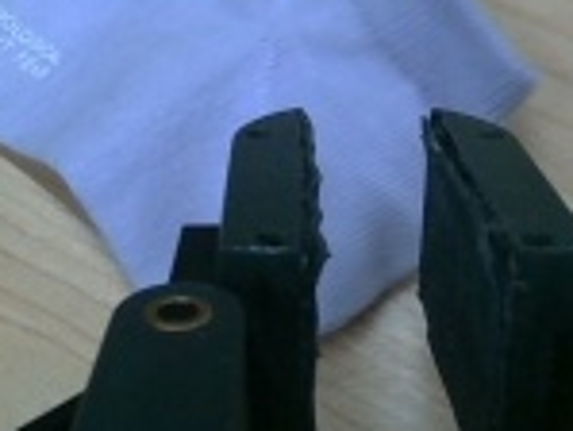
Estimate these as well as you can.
* **the point at (171,125) depth (from camera) (mm):** 136
* **the sock at (117,13) depth (from camera) (mm):** 151
* **the point at (28,371) depth (from camera) (mm):** 133
